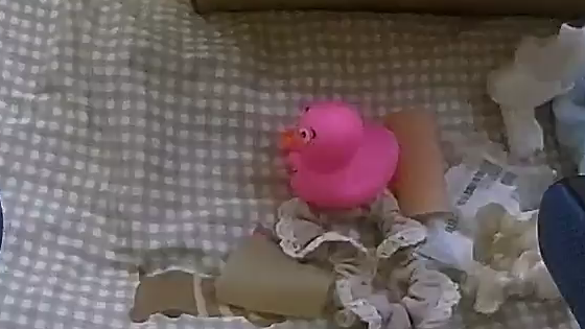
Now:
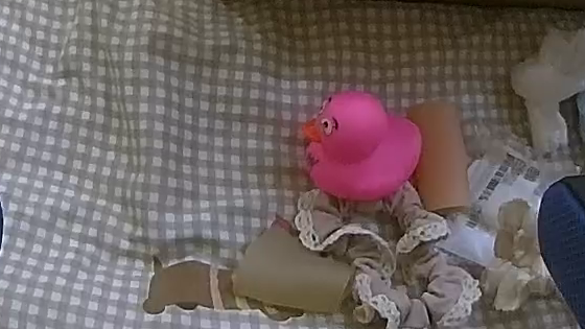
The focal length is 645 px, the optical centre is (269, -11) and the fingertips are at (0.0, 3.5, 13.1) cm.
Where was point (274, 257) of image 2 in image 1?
[257, 265]
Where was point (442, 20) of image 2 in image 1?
[417, 29]
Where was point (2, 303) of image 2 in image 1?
out of view
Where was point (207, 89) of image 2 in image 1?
[187, 102]
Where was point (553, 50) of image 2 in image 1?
[527, 57]
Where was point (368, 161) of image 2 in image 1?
[346, 169]
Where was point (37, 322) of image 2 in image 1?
out of view
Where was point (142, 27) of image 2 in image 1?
[123, 42]
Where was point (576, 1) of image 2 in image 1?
[549, 8]
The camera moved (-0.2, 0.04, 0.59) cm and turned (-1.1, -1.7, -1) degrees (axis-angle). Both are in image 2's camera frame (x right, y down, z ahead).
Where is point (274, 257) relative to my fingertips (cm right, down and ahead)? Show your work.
Same point in image 1: (257, 265)
Lens distortion: too large to triangulate
Depth ≈ 23.7 cm
Right of the camera ≈ 0.2 cm
Down from the camera ≈ 10.5 cm
Offset = (right, down, depth) - fingertips = (0.2, 10.5, 23.7) - (0.0, 3.5, 13.1) = (0.2, 7.0, 10.6) cm
Between the fingers? no
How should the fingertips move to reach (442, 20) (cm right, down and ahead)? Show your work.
Same point in image 1: (417, 29)
Lens distortion: small
With the camera's turn undone = (417, 29) rotated by (1.1, 1.7, 1) degrees = (437, 20)
Parallax in x = 437 - 442 = -5 px, too small to triangulate
Depth ≈ 31.0 cm
Right of the camera ≈ 8.5 cm
Down from the camera ≈ 1.5 cm
Offset = (right, down, depth) - fingertips = (8.5, 1.5, 31.0) - (0.0, 3.5, 13.1) = (8.5, -2.0, 17.9) cm
Between the fingers? no
